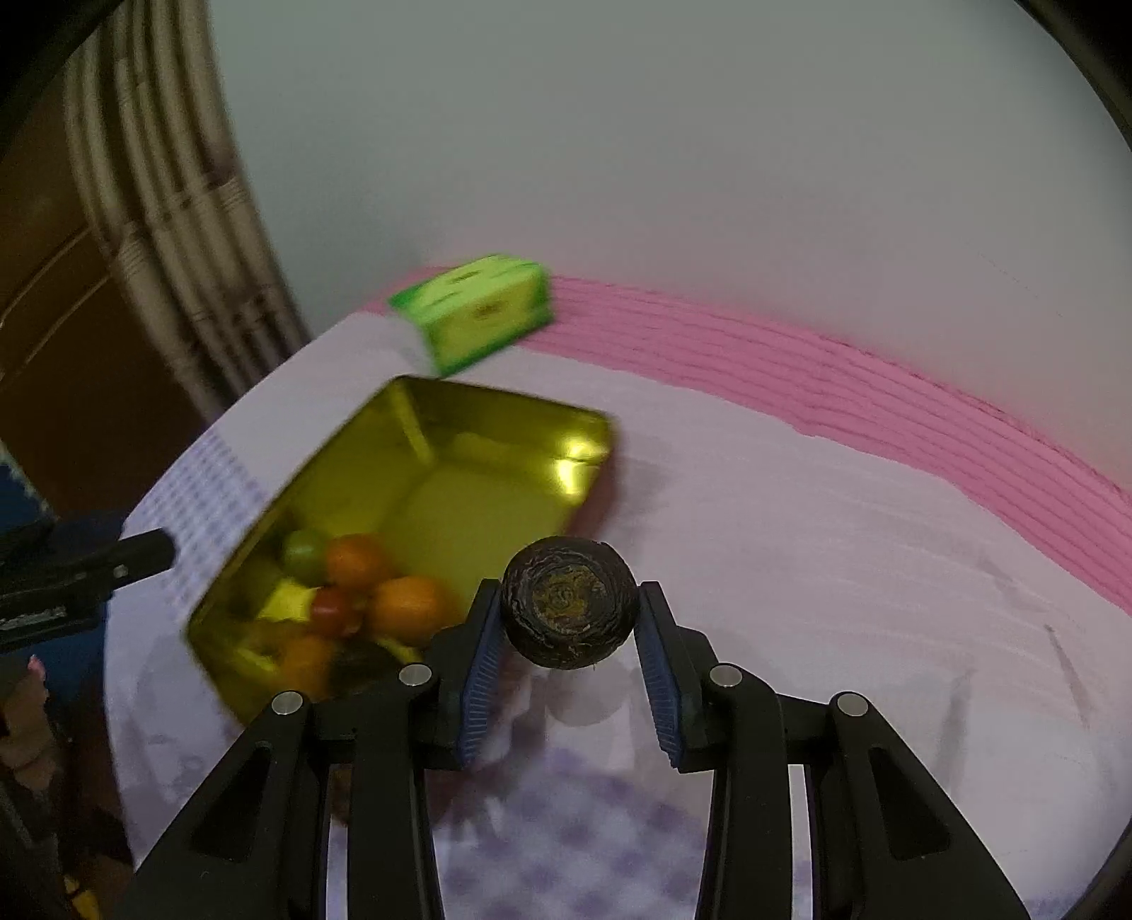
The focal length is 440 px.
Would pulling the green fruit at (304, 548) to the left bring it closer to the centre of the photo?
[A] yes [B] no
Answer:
B
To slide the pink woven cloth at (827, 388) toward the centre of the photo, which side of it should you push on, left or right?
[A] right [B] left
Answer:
A
